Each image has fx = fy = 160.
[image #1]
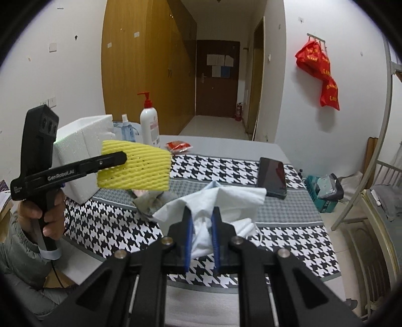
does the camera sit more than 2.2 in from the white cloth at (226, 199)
yes

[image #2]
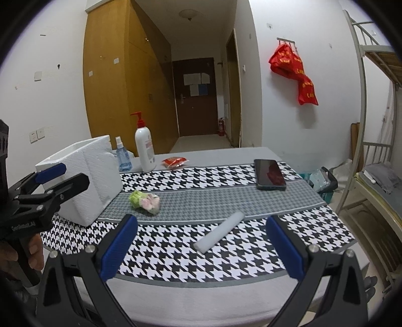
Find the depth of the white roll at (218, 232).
9.5 in

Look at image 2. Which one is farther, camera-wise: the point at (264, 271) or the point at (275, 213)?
the point at (275, 213)

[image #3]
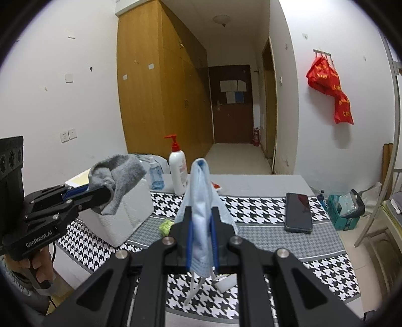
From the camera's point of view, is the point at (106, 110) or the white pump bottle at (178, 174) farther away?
the point at (106, 110)

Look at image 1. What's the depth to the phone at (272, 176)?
14.7 in

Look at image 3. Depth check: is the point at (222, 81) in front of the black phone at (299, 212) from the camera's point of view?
no

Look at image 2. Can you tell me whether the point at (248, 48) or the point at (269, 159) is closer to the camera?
the point at (269, 159)

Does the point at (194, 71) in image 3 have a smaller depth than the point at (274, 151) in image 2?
no

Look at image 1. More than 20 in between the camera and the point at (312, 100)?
yes

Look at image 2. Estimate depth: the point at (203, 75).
131.1 in

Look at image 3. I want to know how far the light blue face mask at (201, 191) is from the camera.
4.2 in

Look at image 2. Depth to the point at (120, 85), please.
48.3 in

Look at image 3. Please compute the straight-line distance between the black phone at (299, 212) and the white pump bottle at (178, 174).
14.9 in

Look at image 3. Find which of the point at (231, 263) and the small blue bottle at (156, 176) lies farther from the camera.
the small blue bottle at (156, 176)

